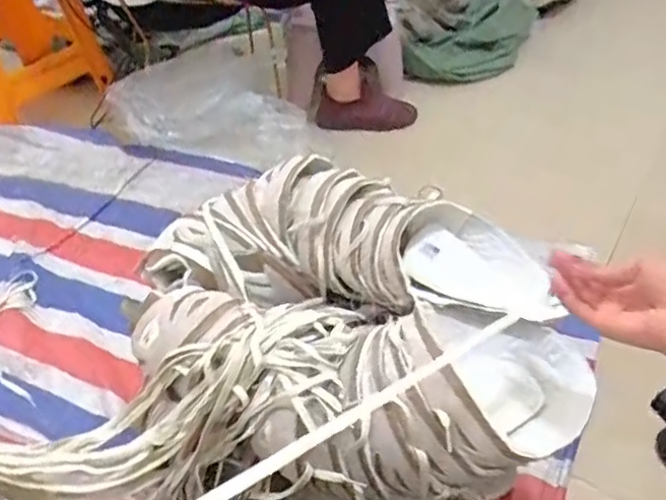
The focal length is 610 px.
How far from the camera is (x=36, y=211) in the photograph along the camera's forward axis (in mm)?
1245

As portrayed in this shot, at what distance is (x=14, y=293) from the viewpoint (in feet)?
3.407

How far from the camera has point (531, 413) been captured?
0.635 m

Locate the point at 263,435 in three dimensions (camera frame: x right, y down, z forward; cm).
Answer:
(-6.8, 18.2, 59.8)

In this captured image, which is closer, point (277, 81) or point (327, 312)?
point (327, 312)

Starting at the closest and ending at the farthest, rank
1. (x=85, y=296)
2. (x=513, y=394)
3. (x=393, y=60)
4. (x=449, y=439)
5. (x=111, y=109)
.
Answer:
(x=449, y=439)
(x=513, y=394)
(x=85, y=296)
(x=111, y=109)
(x=393, y=60)

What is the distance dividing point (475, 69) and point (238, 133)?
2.154 feet

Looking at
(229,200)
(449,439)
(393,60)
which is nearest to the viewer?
(449,439)

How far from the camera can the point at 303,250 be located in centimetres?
71.5

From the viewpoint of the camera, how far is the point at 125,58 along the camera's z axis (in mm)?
1504

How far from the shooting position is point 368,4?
1.315 metres

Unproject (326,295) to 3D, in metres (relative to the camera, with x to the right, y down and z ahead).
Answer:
(-0.008, 0.054, 0.730)

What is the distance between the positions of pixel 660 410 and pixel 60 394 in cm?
83.5

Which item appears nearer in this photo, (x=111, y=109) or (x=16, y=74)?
(x=111, y=109)

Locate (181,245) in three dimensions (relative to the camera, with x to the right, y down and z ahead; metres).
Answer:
(-0.171, -0.005, 0.687)

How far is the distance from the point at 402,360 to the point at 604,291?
196 mm

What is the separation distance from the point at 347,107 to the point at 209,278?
0.947m

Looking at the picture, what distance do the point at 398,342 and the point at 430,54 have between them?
1.290 m

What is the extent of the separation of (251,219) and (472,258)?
0.283 metres

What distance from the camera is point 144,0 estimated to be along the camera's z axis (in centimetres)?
114.2

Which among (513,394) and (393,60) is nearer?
(513,394)

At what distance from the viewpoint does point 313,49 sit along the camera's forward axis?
1401 mm

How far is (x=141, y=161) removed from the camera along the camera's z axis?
4.510ft
